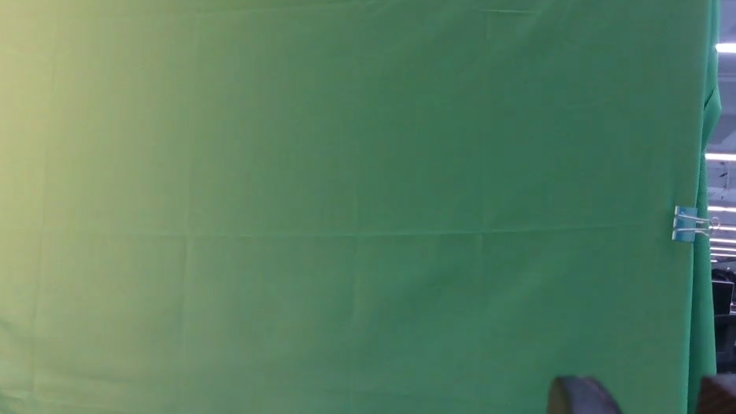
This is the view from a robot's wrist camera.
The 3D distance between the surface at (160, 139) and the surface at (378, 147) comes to 0.243 m.
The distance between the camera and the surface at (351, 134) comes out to 0.723 m.
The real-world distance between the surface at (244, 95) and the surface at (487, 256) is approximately 0.305 m.
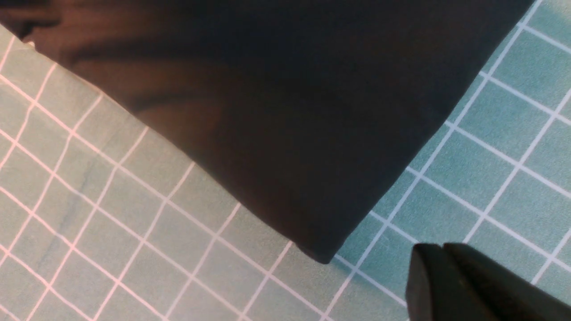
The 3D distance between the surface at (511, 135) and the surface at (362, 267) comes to 0.134 m.
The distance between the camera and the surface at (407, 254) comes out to 0.281 m.
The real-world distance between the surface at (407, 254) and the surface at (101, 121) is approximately 0.265 m.
